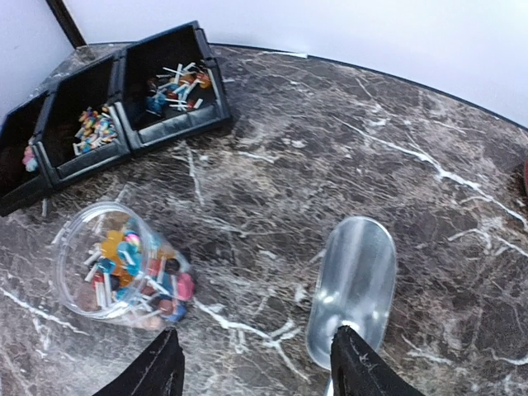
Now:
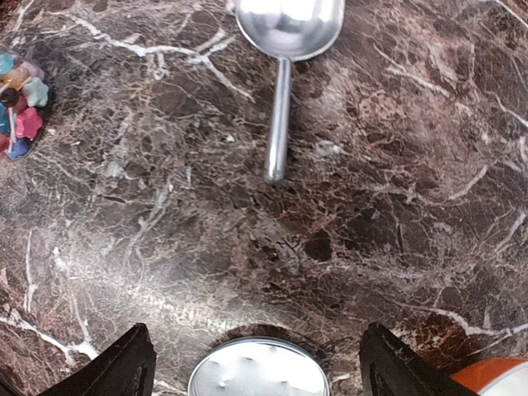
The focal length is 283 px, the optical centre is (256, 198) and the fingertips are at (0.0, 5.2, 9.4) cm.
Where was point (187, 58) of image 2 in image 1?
[262, 341]
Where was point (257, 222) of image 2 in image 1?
out of view
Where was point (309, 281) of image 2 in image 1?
out of view
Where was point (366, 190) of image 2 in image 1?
out of view
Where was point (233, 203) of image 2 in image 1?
out of view
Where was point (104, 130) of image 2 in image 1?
[192, 380]
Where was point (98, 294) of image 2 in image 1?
out of view
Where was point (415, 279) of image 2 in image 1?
out of view
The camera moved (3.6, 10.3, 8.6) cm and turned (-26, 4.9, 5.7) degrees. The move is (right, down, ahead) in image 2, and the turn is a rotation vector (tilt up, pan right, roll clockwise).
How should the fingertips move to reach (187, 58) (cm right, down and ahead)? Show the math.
In image 1: (262, 341)
Lens distortion: too large to triangulate
Depth ≈ 16.3 cm
Right of the camera ≈ -4.4 cm
Down from the camera ≈ -9.0 cm
From the fingertips = (right, down, depth) - fingertips = (-4.4, -9.0, 16.3) - (0.0, 5.2, 9.4) = (-4.4, -14.2, 6.9) cm
Between the fingers? no
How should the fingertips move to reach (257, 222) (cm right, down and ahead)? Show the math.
In image 1: out of view, so can't triangulate
Depth ≈ 15.6 cm
Right of the camera = (x - centre x) * depth / focal length = (257 - 256) * 15.6 / 283 = 0.1 cm
Down from the camera = (y - centre y) * depth / focal length = (222 - 198) * 15.6 / 283 = 1.3 cm
From the fingertips = (right, down, depth) - fingertips = (0.1, 1.3, 15.6) - (0.0, 5.2, 9.4) = (0.1, -3.9, 6.2) cm
Between the fingers? no
